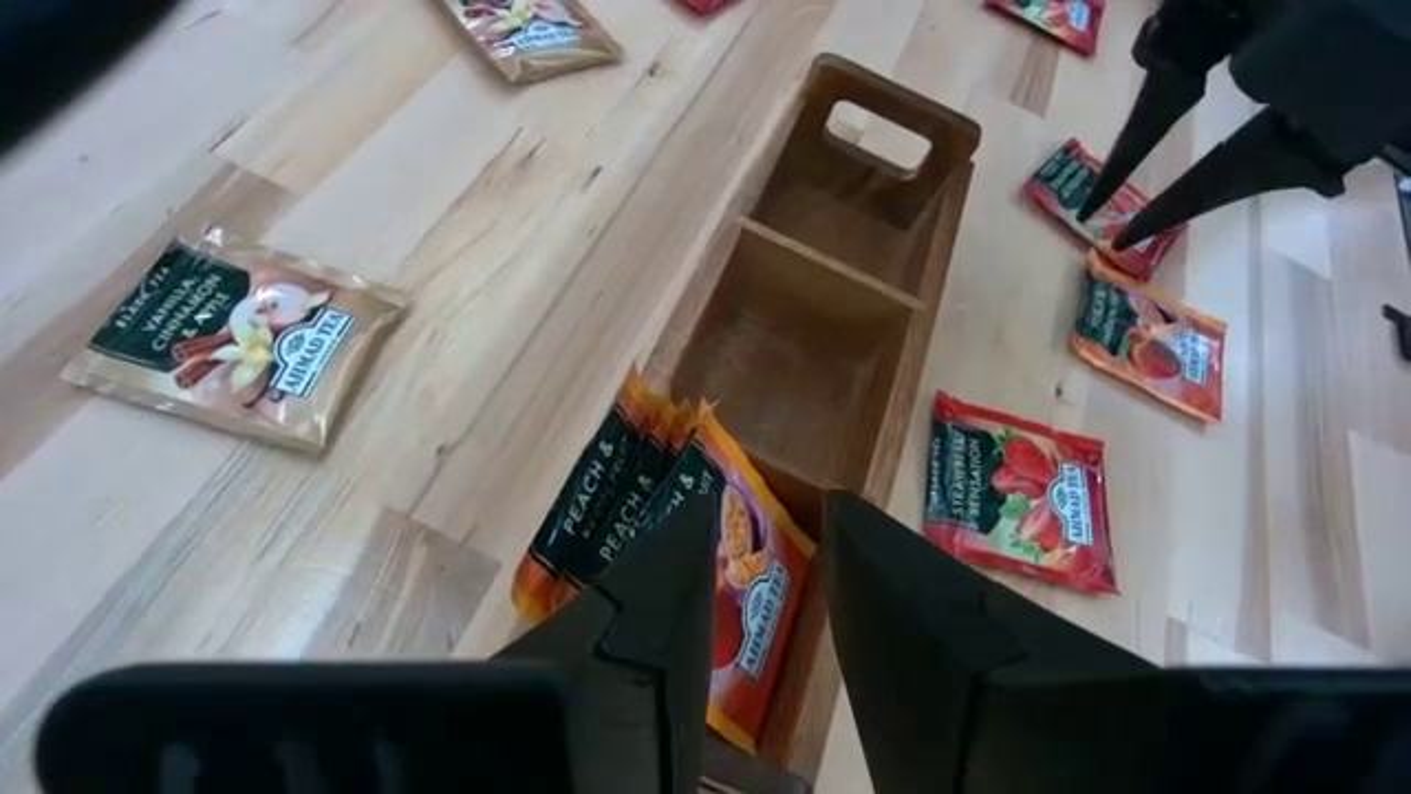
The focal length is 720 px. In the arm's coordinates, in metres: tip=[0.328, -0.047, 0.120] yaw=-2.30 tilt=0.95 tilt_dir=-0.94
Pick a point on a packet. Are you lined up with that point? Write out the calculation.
Packet: at (1017, 484)
Where the gripper would land if it went straight down: (630, 684)
Gap right in the image ≈ 0.141 m
Gap up in the image ≈ 0.076 m
Image right, in the arm's axes = (cos(yaw), sin(yaw)) = (cos(-2.30), sin(-2.30)) = (-0.666, -0.746)
Image up, in the arm's axes = (-sin(yaw), cos(yaw)) = (0.746, -0.666)
Move = gap right × image right + gap up × image up = 0.141 × (-0.666, -0.746) + 0.076 × (0.746, -0.666) = (-0.037, -0.156) m
New position = tip + move = (0.328, -0.047) + (-0.037, -0.156) = (0.291, -0.203) m
Length of the move = √((-0.037)² + (-0.156)²) = 0.160 m
Lined up (within 0.02 m)? 0.160 ≥ 0.02, so no
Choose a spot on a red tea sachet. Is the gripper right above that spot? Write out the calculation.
Red tea sachet: at (1149, 340)
Where the gripper would land if it went straight down: (630, 684)
Gap right in the image ≈ 0.228 m
Gap up in the image ≈ 0.156 m
Image right, in the arm's axes = (cos(yaw), sin(yaw)) = (cos(-2.30), sin(-2.30)) = (-0.666, -0.746)
Image up, in the arm's axes = (-sin(yaw), cos(yaw)) = (0.746, -0.666)
Move = gap right × image right + gap up × image up = 0.228 × (-0.666, -0.746) + 0.156 × (0.746, -0.666) = (-0.035, -0.274) m
New position = tip + move = (0.328, -0.047) + (-0.035, -0.274) = (0.293, -0.321) m
Length of the move = √((-0.035)² + (-0.274)²) = 0.276 m
Lined up (within 0.02 m)? 0.276 ≥ 0.02, so no
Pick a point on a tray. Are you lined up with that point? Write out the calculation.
Tray: at (796, 338)
Where the gripper would land if it went straight down: (630, 684)
Gap right in the image ≈ 0.052 m
Gap up in the image ≈ 0.122 m
Image right, in the arm's axes = (cos(yaw), sin(yaw)) = (cos(-2.30), sin(-2.30)) = (-0.666, -0.746)
Image up, in the arm's axes = (-sin(yaw), cos(yaw)) = (0.746, -0.666)
Move = gap right × image right + gap up × image up = 0.052 × (-0.666, -0.746) + 0.122 × (0.746, -0.666) = (0.056, -0.120) m
New position = tip + move = (0.328, -0.047) + (0.056, -0.120) = (0.384, -0.167) m
Length of the move = √(0.056² + (-0.120)²) = 0.132 m
Lined up (within 0.02 m)? 0.132 ≥ 0.02, so no
